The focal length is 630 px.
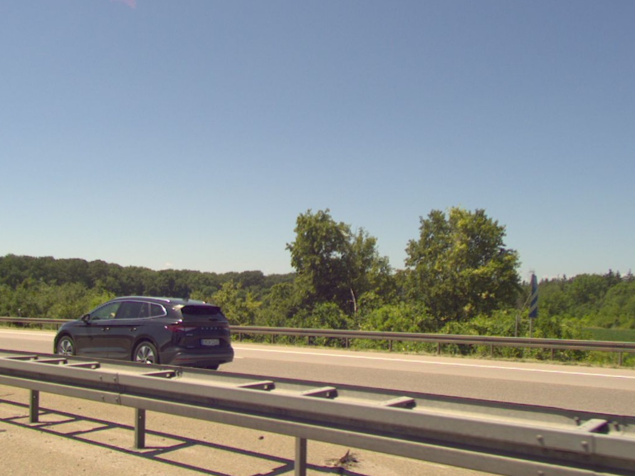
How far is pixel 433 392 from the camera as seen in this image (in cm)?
1141

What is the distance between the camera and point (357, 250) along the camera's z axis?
34979mm

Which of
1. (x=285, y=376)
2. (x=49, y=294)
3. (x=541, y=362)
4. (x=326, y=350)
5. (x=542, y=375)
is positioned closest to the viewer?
(x=285, y=376)

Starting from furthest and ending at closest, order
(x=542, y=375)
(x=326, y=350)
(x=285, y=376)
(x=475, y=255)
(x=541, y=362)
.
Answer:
(x=475, y=255) → (x=541, y=362) → (x=542, y=375) → (x=326, y=350) → (x=285, y=376)

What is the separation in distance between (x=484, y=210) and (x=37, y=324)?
28.2 metres

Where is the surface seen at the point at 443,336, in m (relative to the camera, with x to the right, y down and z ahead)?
(4.56, 3.52, 23.16)

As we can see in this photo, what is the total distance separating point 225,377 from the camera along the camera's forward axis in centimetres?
1055

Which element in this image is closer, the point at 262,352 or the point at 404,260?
the point at 262,352

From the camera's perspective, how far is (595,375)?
16772 millimetres

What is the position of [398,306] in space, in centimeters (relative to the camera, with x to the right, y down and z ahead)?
(377, 316, 2973)

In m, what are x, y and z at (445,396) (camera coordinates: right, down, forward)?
(2.19, 2.66, 10.85)

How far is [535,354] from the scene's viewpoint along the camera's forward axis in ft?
73.5

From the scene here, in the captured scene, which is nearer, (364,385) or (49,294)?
(364,385)

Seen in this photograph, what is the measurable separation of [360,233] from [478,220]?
6.77 m

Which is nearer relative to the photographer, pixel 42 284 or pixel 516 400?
pixel 516 400

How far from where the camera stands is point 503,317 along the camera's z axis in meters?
27.7

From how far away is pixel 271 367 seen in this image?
10.1m

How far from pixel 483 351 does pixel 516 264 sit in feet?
19.6

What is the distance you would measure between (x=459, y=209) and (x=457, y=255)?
119 inches

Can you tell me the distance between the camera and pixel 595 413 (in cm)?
935

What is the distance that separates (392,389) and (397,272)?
19.7 metres

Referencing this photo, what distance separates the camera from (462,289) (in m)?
28.8

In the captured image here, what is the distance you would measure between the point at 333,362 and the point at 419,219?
2081 cm
